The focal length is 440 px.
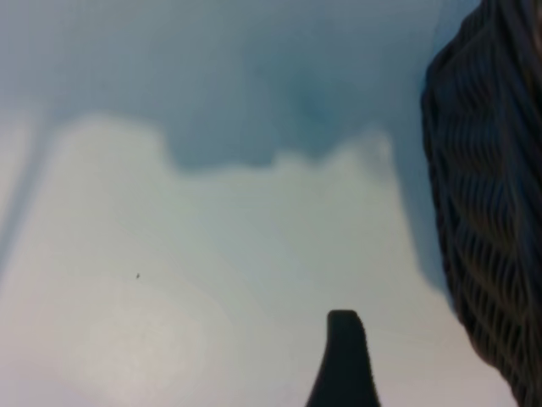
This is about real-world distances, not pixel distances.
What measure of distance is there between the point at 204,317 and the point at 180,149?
0.072 metres

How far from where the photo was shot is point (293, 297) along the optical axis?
0.193 meters

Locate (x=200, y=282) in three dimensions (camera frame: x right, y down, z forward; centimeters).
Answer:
(-3.1, 3.8, 18.4)

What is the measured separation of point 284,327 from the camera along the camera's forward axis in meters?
0.195

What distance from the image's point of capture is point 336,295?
19.6cm

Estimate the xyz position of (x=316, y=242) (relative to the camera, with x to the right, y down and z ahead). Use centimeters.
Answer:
(1.8, 2.2, 19.0)

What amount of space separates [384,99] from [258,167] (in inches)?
2.35

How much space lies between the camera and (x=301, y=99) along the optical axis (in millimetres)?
178

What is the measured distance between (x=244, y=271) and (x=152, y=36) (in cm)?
9.9

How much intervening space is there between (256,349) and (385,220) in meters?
0.081

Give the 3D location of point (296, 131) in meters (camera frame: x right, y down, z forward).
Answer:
(0.009, -0.025, 0.180)

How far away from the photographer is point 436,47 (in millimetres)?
182

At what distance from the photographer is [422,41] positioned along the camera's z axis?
0.595 feet

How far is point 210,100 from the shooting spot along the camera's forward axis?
0.172 metres

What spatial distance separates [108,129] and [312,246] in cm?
9.4

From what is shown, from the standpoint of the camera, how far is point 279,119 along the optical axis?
0.583 ft

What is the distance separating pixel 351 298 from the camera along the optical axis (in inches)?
7.77

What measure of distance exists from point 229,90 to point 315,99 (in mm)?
35
